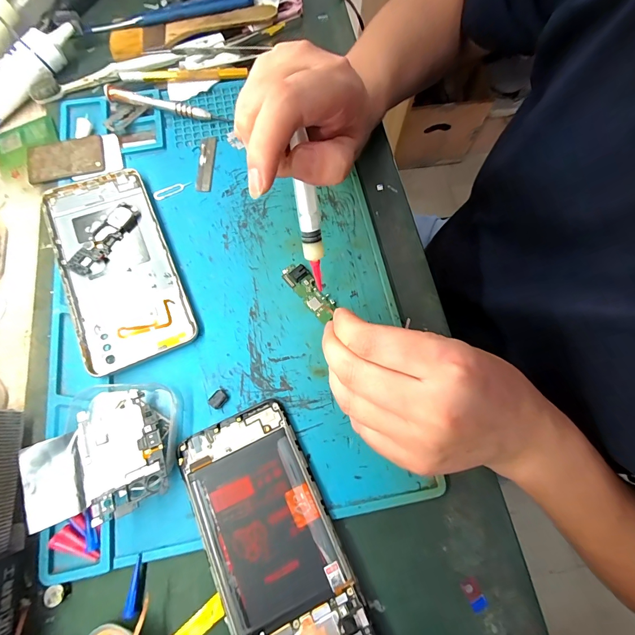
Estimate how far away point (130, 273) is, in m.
0.241
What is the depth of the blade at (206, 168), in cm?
28.2
